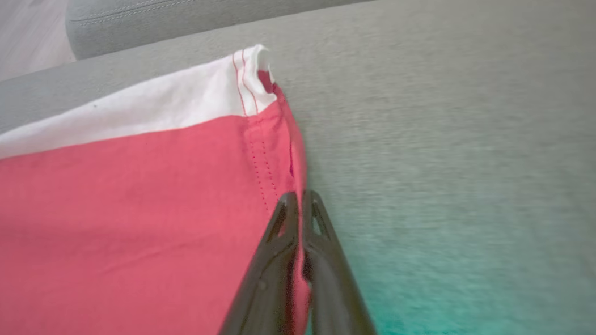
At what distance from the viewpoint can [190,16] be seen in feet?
1.109

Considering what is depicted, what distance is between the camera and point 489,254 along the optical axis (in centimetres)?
10.0

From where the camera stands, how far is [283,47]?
0.187 meters

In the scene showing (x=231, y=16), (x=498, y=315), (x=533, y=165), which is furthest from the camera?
(x=231, y=16)

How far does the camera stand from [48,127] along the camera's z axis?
0.164 meters

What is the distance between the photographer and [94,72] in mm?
223

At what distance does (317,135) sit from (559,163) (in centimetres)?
10.3

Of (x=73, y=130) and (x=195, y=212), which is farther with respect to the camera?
(x=73, y=130)

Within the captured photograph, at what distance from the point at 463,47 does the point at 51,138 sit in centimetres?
24.8

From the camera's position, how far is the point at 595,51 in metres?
0.144

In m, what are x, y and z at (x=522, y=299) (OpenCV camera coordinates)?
(0.076, 0.045, 0.091)

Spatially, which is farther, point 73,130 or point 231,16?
point 231,16

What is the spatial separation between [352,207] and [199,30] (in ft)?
1.073

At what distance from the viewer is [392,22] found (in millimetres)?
185

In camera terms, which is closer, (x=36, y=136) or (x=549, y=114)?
(x=549, y=114)

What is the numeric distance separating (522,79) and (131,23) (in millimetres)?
407

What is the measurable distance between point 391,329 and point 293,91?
0.124 m

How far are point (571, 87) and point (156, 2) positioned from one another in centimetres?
40.2

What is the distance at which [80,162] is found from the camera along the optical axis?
154mm

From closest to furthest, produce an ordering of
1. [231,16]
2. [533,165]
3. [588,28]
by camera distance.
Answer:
1. [533,165]
2. [588,28]
3. [231,16]

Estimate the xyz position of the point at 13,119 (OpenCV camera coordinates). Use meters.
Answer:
(-0.221, -0.037, 0.208)

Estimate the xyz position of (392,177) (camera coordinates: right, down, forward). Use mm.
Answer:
(41, 4, 122)

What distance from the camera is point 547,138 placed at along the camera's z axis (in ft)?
0.394
